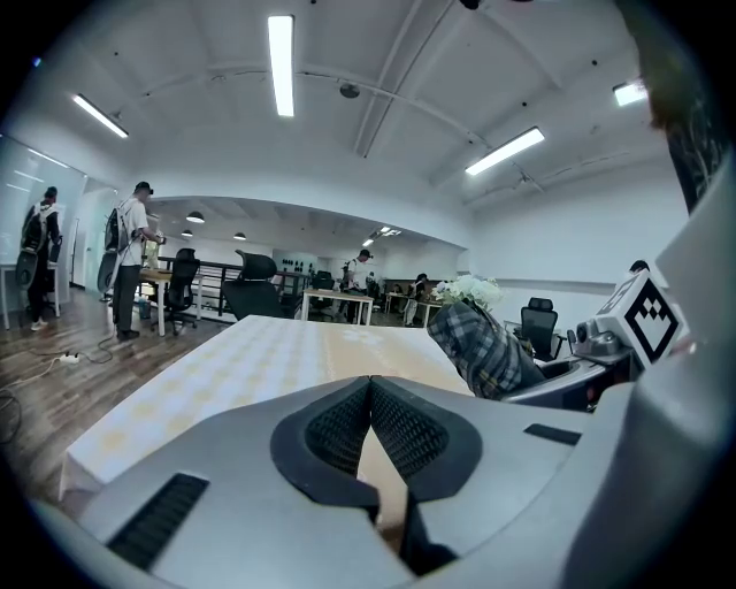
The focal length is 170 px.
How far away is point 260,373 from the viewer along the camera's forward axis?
1.085 ft

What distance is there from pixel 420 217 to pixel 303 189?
2.464 metres

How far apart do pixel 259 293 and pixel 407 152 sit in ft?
12.110

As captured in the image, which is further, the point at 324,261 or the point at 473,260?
the point at 324,261

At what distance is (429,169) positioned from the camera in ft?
10.553

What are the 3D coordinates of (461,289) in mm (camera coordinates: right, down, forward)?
(334, -17, 577)

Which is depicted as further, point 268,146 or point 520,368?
point 268,146

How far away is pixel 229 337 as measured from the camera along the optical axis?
46.1 cm

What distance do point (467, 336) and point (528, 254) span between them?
13.305ft

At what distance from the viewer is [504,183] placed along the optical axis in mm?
2739

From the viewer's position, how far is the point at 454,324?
155 millimetres

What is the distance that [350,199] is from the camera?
308.6 cm

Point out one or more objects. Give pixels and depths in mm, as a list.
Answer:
- umbrella [483, 346]: 135 mm

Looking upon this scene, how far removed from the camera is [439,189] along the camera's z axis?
359.7 centimetres

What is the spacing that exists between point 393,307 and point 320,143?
16.068 ft

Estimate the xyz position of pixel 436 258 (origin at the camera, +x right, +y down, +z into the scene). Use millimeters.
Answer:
(2073, -1093, 5024)

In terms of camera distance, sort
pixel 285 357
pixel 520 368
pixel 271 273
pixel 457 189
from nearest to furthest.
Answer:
pixel 520 368 → pixel 285 357 → pixel 271 273 → pixel 457 189

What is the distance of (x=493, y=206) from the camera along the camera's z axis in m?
3.410
